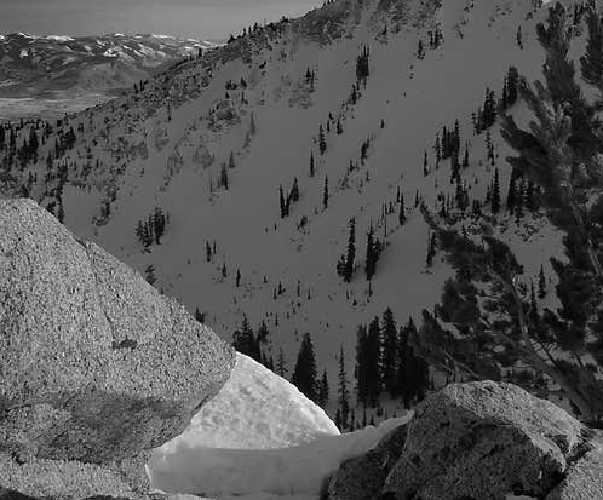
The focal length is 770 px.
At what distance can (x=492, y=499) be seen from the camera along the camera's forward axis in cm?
1076

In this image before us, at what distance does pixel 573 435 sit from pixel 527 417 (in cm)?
70

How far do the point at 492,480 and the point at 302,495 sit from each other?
131 inches

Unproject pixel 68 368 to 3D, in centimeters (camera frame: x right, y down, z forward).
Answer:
(-292, 148, 963)

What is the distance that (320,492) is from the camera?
41.6 ft

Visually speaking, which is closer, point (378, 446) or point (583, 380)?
point (378, 446)

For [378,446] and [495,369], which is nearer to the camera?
[378,446]

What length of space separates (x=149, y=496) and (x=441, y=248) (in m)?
16.7

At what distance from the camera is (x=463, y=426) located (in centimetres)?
1119

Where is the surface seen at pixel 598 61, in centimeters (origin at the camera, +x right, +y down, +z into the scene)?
(919, -587, 2415)

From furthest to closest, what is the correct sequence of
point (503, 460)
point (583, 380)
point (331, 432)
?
point (583, 380)
point (331, 432)
point (503, 460)

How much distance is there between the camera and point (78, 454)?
10.6 metres

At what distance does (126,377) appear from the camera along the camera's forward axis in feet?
34.0

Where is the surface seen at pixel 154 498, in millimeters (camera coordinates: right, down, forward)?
(-2186, 3664, 11579)

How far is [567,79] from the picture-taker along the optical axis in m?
24.1

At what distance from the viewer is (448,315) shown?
25.6 m

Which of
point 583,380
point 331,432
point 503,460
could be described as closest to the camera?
point 503,460

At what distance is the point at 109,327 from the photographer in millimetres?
10398

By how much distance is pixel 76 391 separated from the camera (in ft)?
32.0

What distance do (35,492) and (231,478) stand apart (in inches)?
172

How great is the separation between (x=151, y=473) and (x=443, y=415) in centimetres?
553

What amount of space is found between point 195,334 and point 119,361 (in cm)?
168
